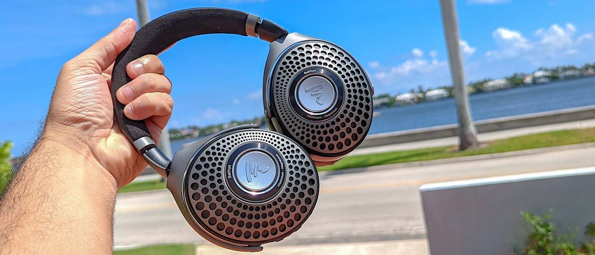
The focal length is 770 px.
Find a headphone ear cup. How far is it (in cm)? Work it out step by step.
Location: (250, 187)
Endpoints: (183, 193), (318, 181)
Apparent size = sqrt((318 - 183)^2 + (193 - 181)^2) = 136 px
Real size ≈ 8.8 cm
Distance = focal length * real size / apparent size = 770 * 8.8 / 136 = 49.8 cm
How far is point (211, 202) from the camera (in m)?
0.49
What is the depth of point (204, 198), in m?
0.49
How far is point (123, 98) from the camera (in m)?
0.56
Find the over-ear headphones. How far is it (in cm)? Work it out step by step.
Location: (249, 156)
Endpoints: (202, 234), (306, 36)
Apparent size = sqrt((306 - 202)^2 + (234 - 36)^2) = 224 px
Real size ≈ 15.4 cm
Distance = focal length * real size / apparent size = 770 * 15.4 / 224 = 52.9 cm
